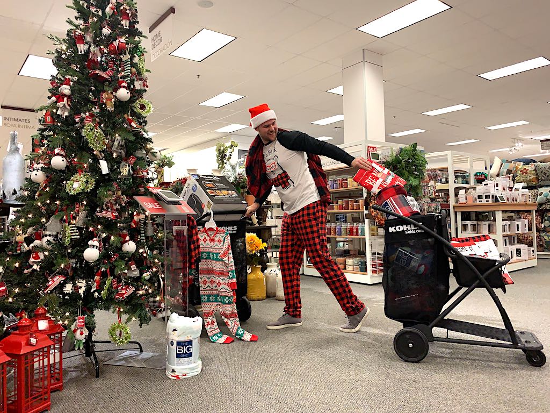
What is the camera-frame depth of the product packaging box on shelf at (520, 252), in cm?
625.4
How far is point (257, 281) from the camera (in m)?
4.230
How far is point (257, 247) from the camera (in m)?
4.094
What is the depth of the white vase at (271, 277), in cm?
435.9
